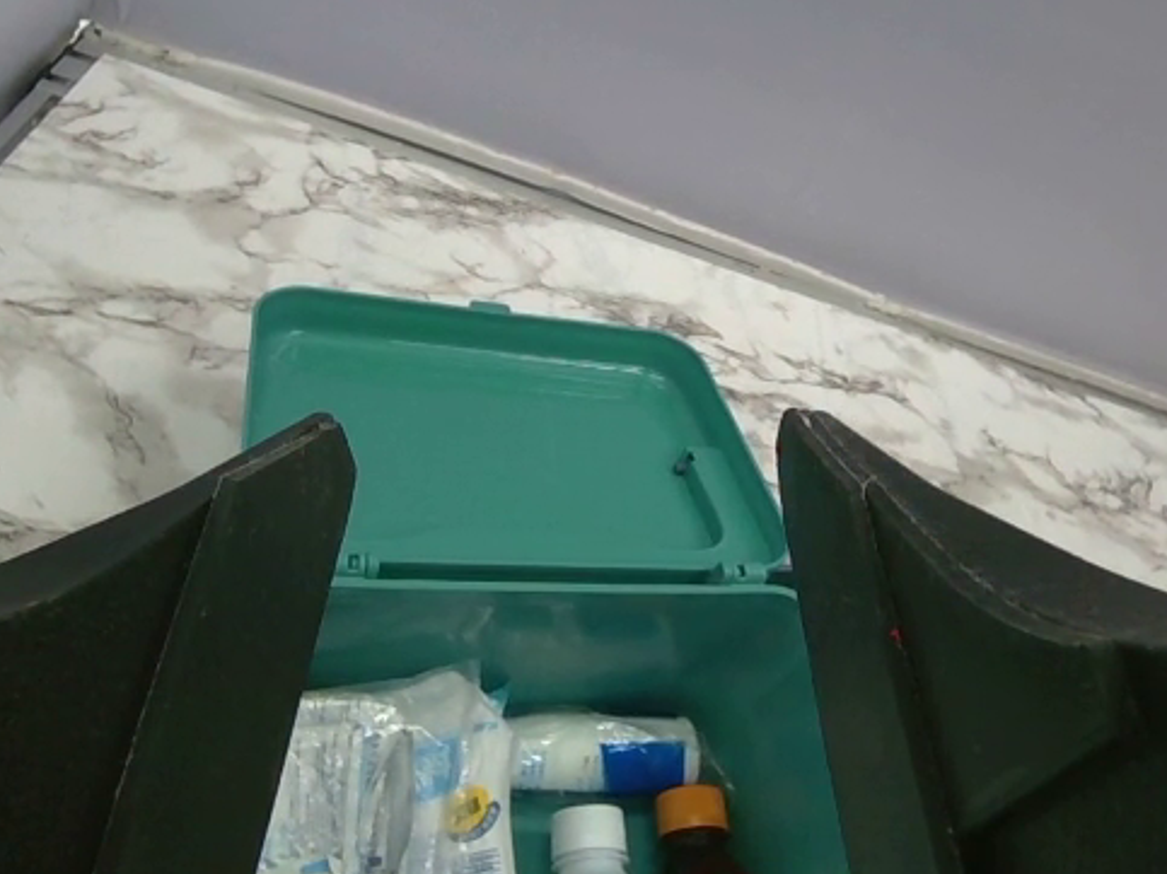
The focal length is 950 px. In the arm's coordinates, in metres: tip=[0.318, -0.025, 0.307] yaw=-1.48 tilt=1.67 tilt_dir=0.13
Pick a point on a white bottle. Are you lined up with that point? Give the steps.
White bottle: pixel (585, 831)
Going straight down, the gripper lands at: (342, 845)
Error right in the picture ~ 0.094 m
Error up in the picture ~ 0.026 m
Picture right, in the arm's axes = (cos(yaw), sin(yaw)) = (cos(-1.48), sin(-1.48)) = (0.091, -0.996)
Picture up, in the arm's axes = (-sin(yaw), cos(yaw)) = (0.996, 0.091)
Move = error right * picture right + error up * picture up = 0.094 * (0.091, -0.996) + 0.026 * (0.996, 0.091) = (0.034, -0.091) m
New position = tip + move = (0.318, -0.025) + (0.034, -0.091) = (0.352, -0.116) m
Distance to move = sqrt(0.034**2 + (-0.091)**2) = 0.097 m
Lined up (within 0.02 m)? 0.097 >= 0.02, so no
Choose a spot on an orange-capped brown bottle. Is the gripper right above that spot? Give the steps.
Orange-capped brown bottle: pixel (692, 810)
Going straight down, the gripper lands at: (342, 845)
Error right in the picture ~ 0.140 m
Error up in the picture ~ 0.039 m
Picture right, in the arm's axes = (cos(yaw), sin(yaw)) = (cos(-1.48), sin(-1.48)) = (0.091, -0.996)
Picture up, in the arm's axes = (-sin(yaw), cos(yaw)) = (0.996, 0.091)
Move = error right * picture right + error up * picture up = 0.140 * (0.091, -0.996) + 0.039 * (0.996, 0.091) = (0.052, -0.136) m
New position = tip + move = (0.318, -0.025) + (0.052, -0.136) = (0.370, -0.161) m
Distance to move = sqrt(0.052**2 + (-0.136)**2) = 0.146 m
Lined up (within 0.02 m)? 0.146 >= 0.02, so no
